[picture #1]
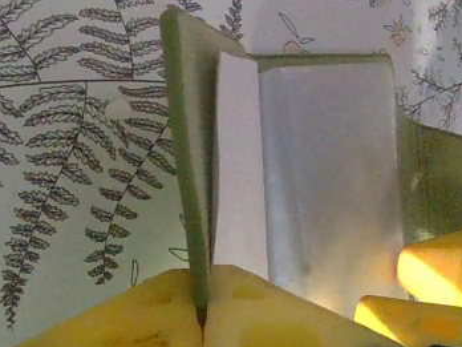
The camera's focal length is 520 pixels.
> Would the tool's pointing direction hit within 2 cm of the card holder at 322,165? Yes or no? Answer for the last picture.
no
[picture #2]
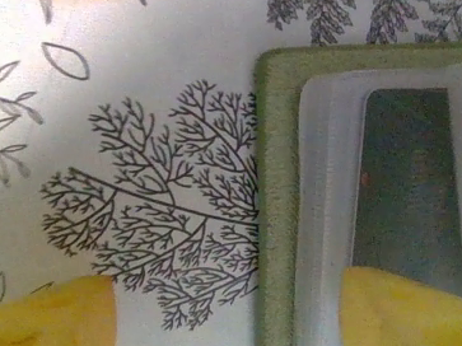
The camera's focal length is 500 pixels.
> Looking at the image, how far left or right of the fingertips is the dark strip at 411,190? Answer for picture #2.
right by 4.0 cm
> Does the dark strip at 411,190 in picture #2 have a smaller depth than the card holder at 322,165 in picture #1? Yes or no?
yes
